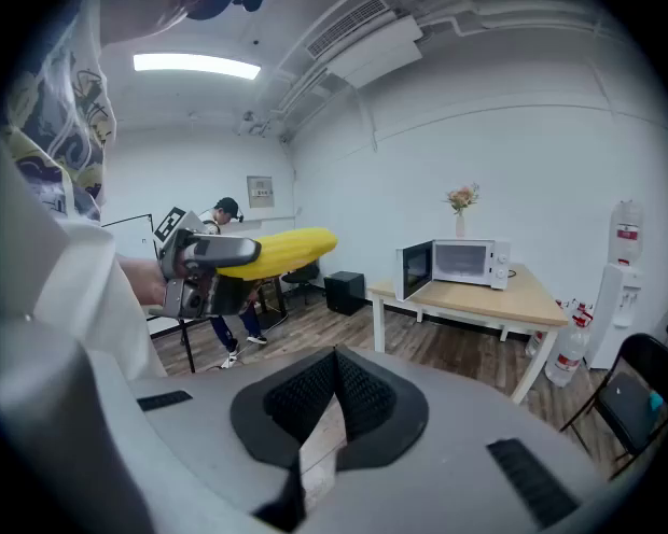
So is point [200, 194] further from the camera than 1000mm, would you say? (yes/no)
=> yes
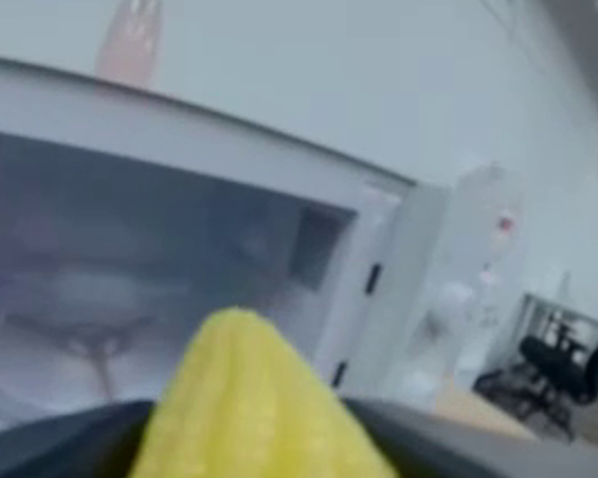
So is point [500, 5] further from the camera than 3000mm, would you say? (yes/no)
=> no
